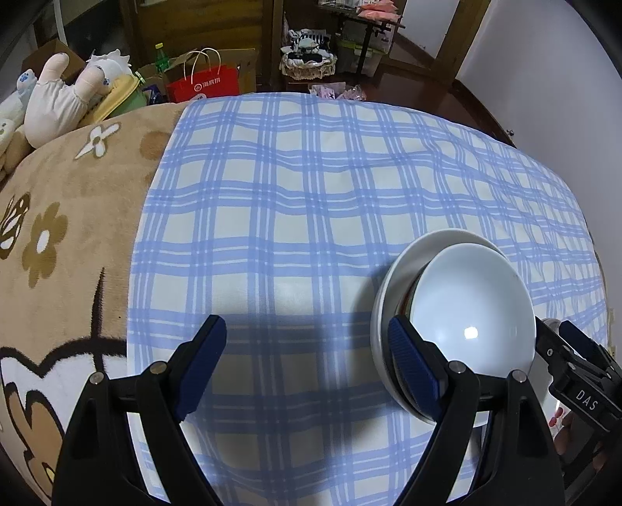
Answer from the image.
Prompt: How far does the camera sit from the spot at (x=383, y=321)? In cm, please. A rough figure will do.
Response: 13 cm.

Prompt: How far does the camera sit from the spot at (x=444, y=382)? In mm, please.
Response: 62 mm.

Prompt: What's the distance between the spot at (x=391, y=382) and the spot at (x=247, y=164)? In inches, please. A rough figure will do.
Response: 8 in.

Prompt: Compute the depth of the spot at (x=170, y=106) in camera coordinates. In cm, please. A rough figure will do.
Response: 26 cm.

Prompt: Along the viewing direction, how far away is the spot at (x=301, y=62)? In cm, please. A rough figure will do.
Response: 80 cm.

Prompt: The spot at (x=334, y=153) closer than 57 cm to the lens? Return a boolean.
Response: True

